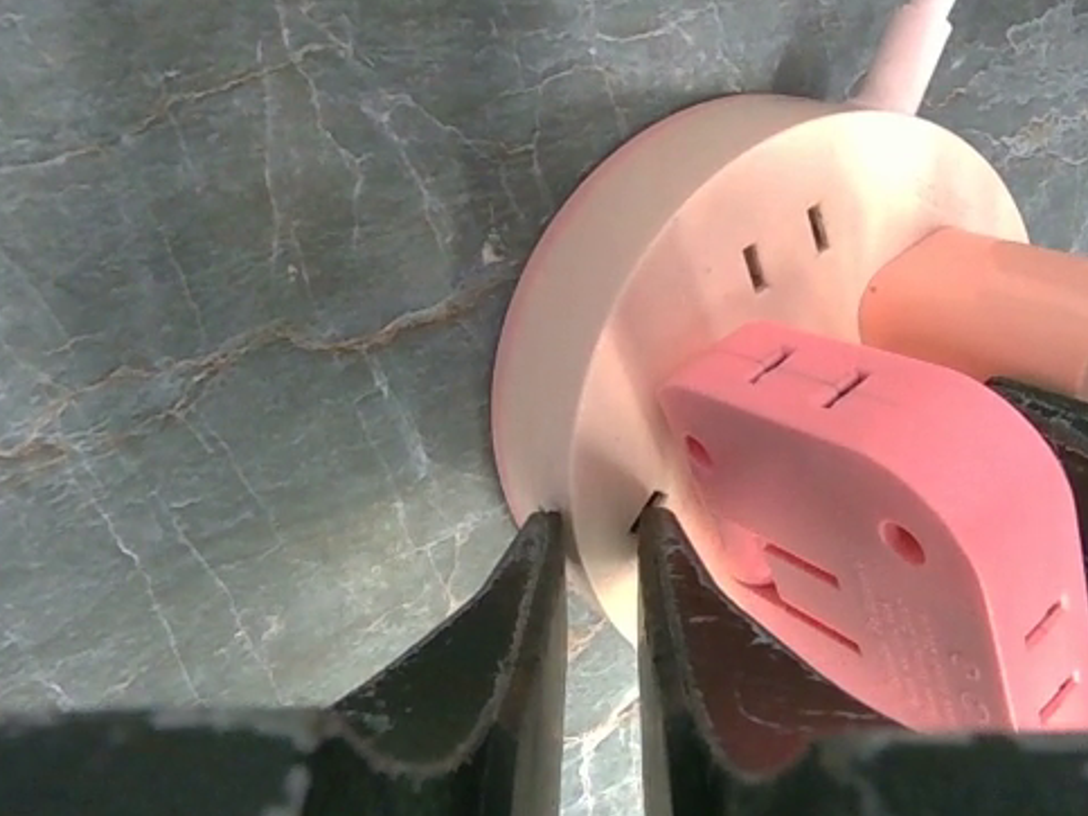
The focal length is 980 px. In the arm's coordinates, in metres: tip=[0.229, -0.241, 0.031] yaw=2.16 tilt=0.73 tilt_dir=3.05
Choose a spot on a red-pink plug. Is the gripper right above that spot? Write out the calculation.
Red-pink plug: pixel (893, 526)
Where the gripper would land: (524, 475)
Offset right in the image ≈ 0.012 m
Offset up in the image ≈ 0.018 m, ignoring height (the point only appears below the landing spot because of the viewpoint)
Image right, in the arm's axes = (cos(yaw), sin(yaw)) = (cos(2.16), sin(2.16)) = (-0.556, 0.831)
Image up, in the arm's axes = (-sin(yaw), cos(yaw)) = (-0.831, -0.556)
Move = offset right × image right + offset up × image up = 0.012 × (-0.556, 0.831) + 0.018 × (-0.831, -0.556) = (-0.022, 0.000) m
New position = tip + move = (0.229, -0.241) + (-0.022, 0.000) = (0.207, -0.241) m
Length of the move = √((-0.022)² + 0.000²) = 0.022 m
Lined up (within 0.02 m)? 0.022 ≥ 0.02, so no
